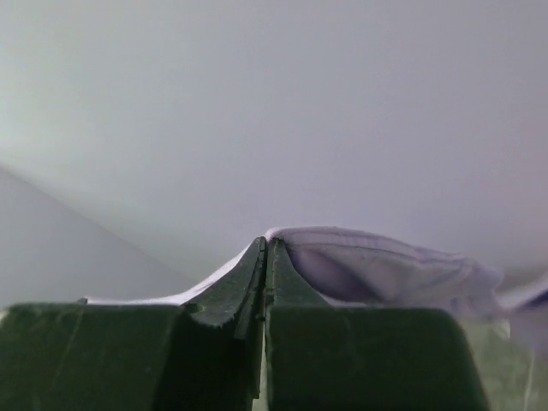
How far away does point x=3, y=226 sit from the point where this was shot in cm? Answer in JSON. Answer: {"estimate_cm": 75.5}
Distance of point x=503, y=110 from the lens in cm? Answer in JSON. Answer: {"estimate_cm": 33.2}
Find the distance between point x=513, y=55 and point x=110, y=59. Report lengths in cm. Answer in JSON. Answer: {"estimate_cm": 45.1}
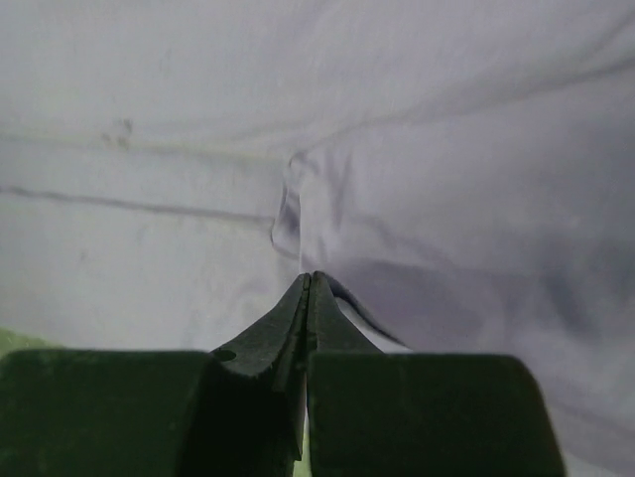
How far away does point x=337, y=132 sit from the point where this was shot in cm? Answer in JSON. Answer: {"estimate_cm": 18.6}
Distance of point x=180, y=260 from the lens in cm? Answer in JSON. Answer: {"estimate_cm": 23.6}
Find the distance between point x=337, y=132 and point x=20, y=60. Report lengths in cm. Answer in JSON. Answer: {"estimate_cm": 20.9}
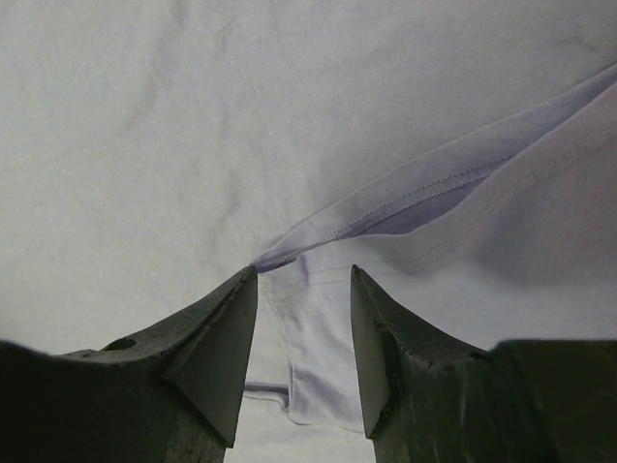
How far away does point x=263, y=296 sit from the point where this was shot in cm? Answer in JSON. Answer: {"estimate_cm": 21.2}
Distance of point x=16, y=363 from the lens in cm? Answer in JSON. Answer: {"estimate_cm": 3.7}
Find the distance between point x=599, y=83 and point x=16, y=363. Report lengths in cm. Answer in JSON. Answer: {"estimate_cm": 17.7}
